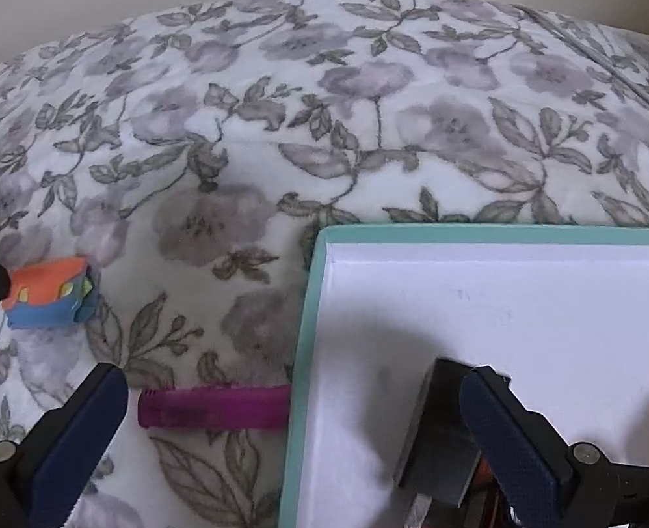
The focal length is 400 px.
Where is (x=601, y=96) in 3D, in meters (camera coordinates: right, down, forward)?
(0.228, -0.131, 0.245)

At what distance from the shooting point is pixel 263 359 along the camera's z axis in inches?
7.38

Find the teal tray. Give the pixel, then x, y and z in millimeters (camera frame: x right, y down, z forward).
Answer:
(306, 312), at (-7, 20, 164)

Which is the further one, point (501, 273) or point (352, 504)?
point (501, 273)

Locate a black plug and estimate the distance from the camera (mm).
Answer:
(439, 442), 126 mm

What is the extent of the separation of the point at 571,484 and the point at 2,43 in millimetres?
769

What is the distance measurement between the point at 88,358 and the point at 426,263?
0.625 feet

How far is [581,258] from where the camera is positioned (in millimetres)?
185

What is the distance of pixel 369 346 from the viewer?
183 mm

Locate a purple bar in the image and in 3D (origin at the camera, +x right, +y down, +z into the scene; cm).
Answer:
(214,407), at (-4.9, 6.6, 16.9)

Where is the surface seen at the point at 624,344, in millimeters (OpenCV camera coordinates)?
(160, 44, 165)

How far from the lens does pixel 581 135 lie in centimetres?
22.8

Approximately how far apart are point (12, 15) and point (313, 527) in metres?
0.70

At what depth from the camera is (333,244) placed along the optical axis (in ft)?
0.62

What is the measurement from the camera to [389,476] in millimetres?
155

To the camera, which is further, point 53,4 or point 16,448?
point 53,4

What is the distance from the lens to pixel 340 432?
166 mm

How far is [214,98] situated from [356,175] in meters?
0.14

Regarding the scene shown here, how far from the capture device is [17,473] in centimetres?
5.3

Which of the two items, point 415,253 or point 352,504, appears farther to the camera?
point 415,253
